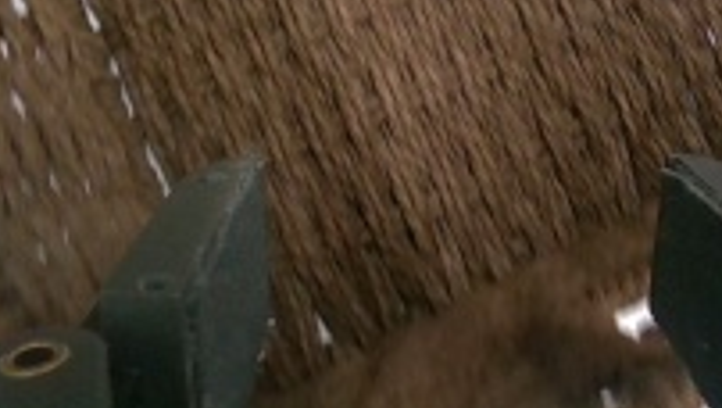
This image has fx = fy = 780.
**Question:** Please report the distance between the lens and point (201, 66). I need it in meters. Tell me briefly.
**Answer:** 0.219 meters, roughly.

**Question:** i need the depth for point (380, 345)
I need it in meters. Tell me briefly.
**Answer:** About 0.217 meters.

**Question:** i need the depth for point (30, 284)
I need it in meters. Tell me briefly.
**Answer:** I'd estimate 0.125 meters.

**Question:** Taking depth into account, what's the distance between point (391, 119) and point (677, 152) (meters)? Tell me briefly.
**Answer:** The distance is about 0.086 meters.

